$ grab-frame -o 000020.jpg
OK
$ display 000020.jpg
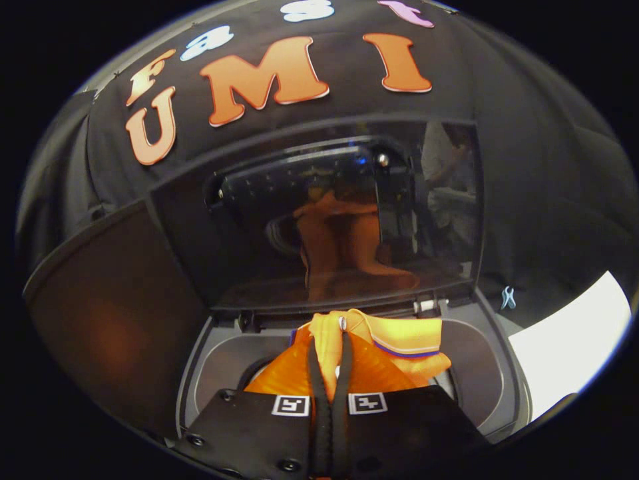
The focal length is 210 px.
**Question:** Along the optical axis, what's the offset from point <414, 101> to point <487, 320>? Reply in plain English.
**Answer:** My estimate is -241 mm.

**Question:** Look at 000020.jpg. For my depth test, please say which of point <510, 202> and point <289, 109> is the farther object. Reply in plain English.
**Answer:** Point <510, 202> sits farther back.

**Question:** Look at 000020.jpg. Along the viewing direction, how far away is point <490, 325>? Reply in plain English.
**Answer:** 209 mm or so.

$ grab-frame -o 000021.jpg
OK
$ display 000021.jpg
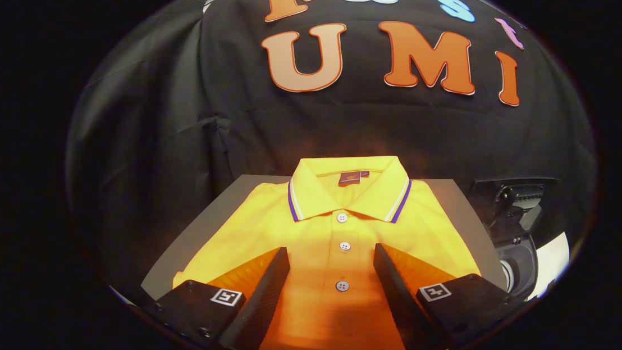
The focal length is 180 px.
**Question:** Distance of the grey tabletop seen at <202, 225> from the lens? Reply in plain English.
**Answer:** 251 mm or so.

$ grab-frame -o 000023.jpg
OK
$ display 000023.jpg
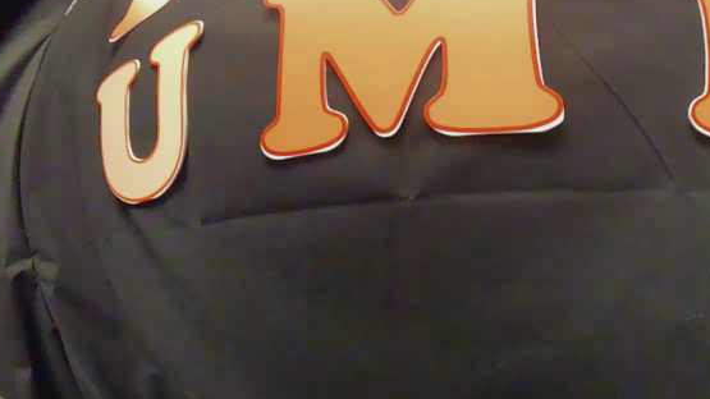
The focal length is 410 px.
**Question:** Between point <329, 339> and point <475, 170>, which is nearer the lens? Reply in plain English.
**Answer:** Going with point <475, 170>.

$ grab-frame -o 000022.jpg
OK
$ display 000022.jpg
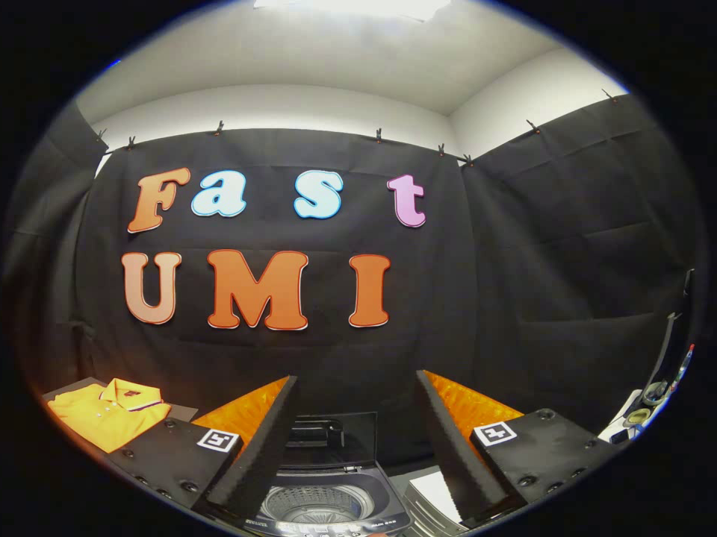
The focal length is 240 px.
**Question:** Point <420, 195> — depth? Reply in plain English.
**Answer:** Looks like 1047 mm.

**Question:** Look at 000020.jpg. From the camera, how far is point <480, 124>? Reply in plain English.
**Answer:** Depth: 455 mm.

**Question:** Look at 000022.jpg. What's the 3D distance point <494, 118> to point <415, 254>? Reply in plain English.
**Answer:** Close to 1451 mm.

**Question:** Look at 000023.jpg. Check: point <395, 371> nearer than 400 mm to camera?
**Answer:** No

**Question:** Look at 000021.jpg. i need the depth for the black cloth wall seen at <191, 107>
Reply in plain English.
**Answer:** I'd say 545 mm.

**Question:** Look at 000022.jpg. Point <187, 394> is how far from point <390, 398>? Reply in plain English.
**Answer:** I'd say 877 mm.

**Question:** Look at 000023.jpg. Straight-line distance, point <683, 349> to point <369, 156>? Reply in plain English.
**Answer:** Around 503 mm.

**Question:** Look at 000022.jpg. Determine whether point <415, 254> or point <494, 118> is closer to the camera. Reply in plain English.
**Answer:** Point <415, 254>, by the look of it.

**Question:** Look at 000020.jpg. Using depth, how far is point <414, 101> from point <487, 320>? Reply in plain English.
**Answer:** approx 660 mm

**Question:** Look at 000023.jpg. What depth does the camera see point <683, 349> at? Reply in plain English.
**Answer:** Somewhere near 373 mm.

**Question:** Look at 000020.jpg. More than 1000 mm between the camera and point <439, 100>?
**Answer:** No

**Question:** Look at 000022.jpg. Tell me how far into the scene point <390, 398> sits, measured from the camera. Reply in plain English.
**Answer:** Depth: 902 mm.

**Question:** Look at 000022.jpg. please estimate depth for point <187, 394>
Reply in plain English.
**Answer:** Depth: 650 mm.

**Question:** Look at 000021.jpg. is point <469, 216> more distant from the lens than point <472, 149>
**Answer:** No

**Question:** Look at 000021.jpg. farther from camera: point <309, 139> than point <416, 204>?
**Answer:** Yes

